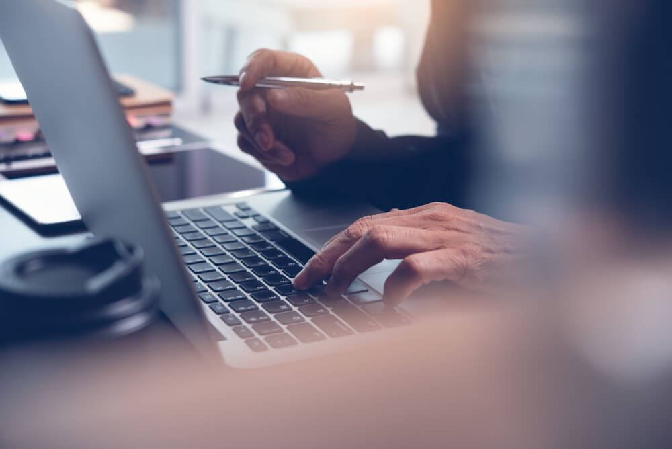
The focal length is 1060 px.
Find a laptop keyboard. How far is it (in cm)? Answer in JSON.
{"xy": [265, 281], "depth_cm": 83.7}
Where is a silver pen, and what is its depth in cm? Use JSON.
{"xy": [289, 83], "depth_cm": 100.7}
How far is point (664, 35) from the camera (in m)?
0.844
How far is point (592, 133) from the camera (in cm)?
85.0
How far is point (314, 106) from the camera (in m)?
1.022
